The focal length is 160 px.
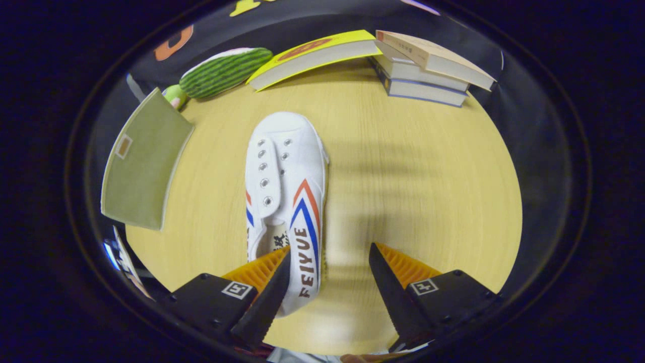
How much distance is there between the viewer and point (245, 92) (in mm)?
277

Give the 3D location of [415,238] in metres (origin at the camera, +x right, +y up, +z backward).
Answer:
(0.097, -0.068, -0.151)

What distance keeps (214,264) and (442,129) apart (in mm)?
402

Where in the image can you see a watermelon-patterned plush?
(224, 72)

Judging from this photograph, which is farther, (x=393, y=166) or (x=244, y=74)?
(x=244, y=74)

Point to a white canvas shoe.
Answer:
[284,191]

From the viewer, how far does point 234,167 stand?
0.640 feet

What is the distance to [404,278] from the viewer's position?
78mm

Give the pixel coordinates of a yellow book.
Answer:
(315, 57)

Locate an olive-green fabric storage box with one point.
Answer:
(143, 161)

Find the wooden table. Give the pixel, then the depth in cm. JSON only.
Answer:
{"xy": [412, 201], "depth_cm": 16.6}

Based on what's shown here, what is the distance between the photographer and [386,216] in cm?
16.3

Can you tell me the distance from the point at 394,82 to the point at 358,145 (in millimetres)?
152

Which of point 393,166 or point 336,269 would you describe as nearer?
point 336,269

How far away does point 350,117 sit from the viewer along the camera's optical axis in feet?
0.72

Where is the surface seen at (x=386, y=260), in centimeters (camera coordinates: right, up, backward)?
(4.6, -6.8, -10.7)

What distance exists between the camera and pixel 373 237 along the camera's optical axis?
156mm

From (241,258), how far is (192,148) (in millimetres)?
241

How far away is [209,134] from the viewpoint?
0.23 meters

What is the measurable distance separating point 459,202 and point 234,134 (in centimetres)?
35.2

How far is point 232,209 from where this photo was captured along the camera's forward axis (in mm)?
172
